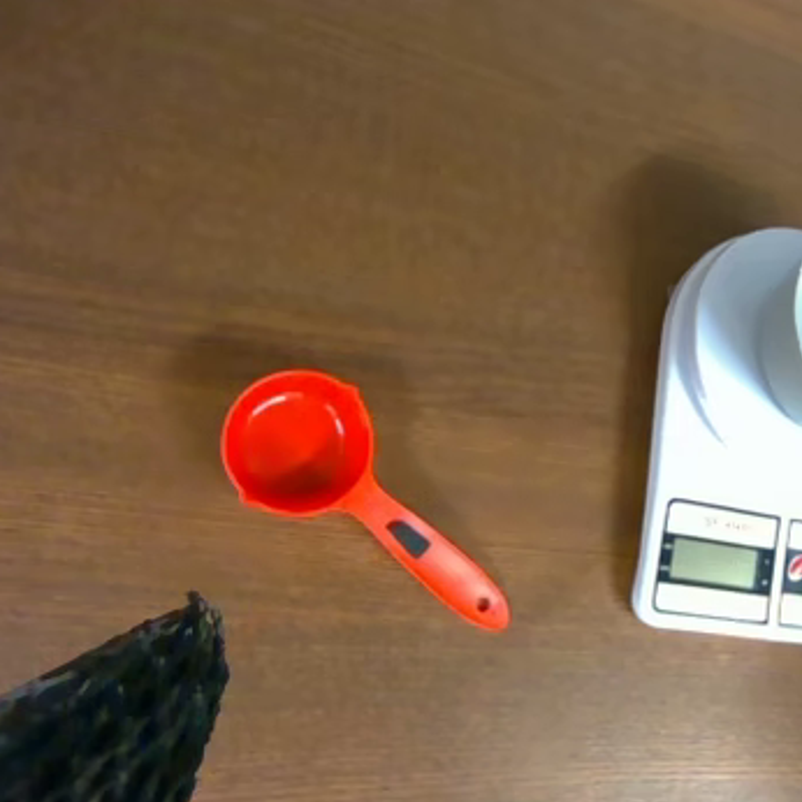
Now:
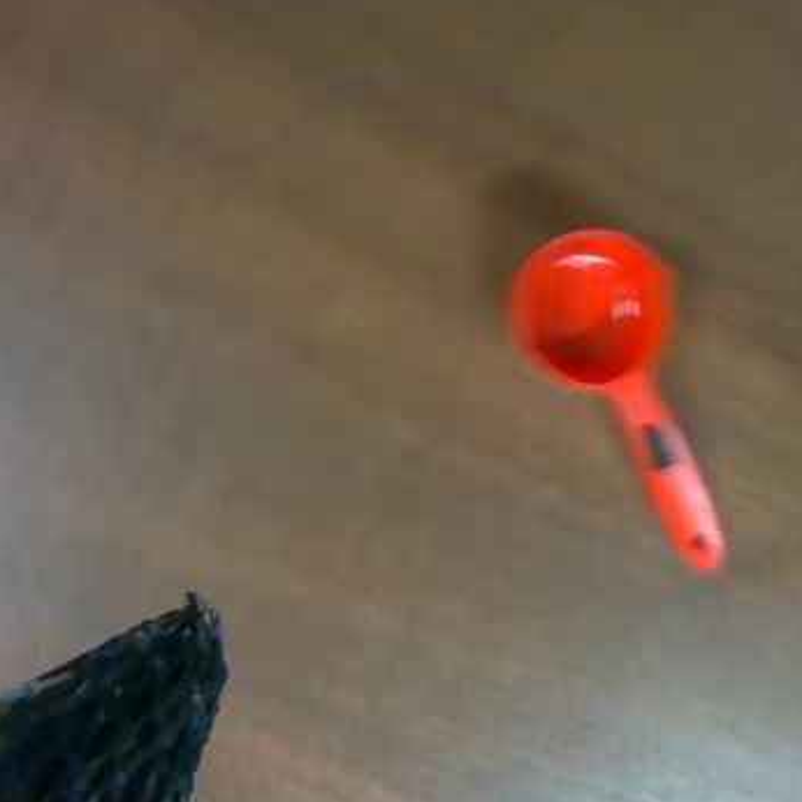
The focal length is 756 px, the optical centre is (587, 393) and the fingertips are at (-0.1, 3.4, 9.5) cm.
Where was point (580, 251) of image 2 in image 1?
[273, 394]
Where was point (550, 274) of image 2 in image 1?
[253, 423]
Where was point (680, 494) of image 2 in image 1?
[446, 571]
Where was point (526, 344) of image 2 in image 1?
[248, 494]
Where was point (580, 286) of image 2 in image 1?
[284, 424]
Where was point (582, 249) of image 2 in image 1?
[275, 392]
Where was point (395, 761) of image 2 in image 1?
out of view
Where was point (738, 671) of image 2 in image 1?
[563, 702]
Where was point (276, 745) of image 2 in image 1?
out of view
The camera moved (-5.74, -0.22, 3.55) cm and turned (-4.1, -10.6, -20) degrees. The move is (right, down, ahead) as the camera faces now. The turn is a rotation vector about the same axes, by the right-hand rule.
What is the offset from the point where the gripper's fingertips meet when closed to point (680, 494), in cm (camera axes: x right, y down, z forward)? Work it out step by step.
Match in image 1: (446, 571)
Lens distortion: small
Without the rotation = (446, 571) rotated by (4.1, 10.6, 20) degrees = (545, 479)
Shift in x = 545 − 680 = -135 px
Pixels from centre = 545 − 587 = -42 px
Depth = (focal length × move right − pixels from centre × move ahead) ÷ shift = (756 × (-5.74) − (-42) × 3.55) ÷ (-135) = (-4339.44 − (-149.1)) ÷ (-135) = -4190.34 ÷ (-135) = 31.0 cm
Right of the camera = (x − centre x) × depth ÷ focal length = (680 − 587) × 31.0 ÷ 756 = 3.8 cm
Down from the camera = (y − centre y) × depth ÷ focal length = (494 − 393) × 31.0 ÷ 756 = 4.1 cm
Offset = (right, down, depth) − fingertips = (3.8, 4.1, 31.0) − (-0.1, 3.4, 9.5) = (3.9, 0.7, 21.5) cm
Between the fingers? no
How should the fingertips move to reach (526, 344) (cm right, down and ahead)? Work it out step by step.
Match in image 1: (248, 494)
Lens distortion: small
Without the rotation = (248, 494) rotated by (4.1, 10.6, 20) degrees = (399, 345)
Shift in x = 399 − 526 = -127 px
Pixels from centre = 399 − 587 = -188 px
Depth = (focal length × move right − pixels from centre × move ahead) ÷ shift = (756 × (-5.74) − (-188) × 3.55) ÷ (-127) = (-4339.44 − (-667.4)) ÷ (-127) = -3672.04 ÷ (-127) = 28.9 cm
Right of the camera = (x − centre x) × depth ÷ focal length = (526 − 587) × 28.9 ÷ 756 = -2.3 cm
Down from the camera = (y − centre y) × depth ÷ focal length = (344 − 393) × 28.9 ÷ 756 = -1.9 cm
Offset = (right, down, depth) − fingertips = (-2.3, -1.9, 28.9) − (-0.1, 3.4, 9.5) = (-2.2, -5.3, 19.4) cm
Between the fingers? no
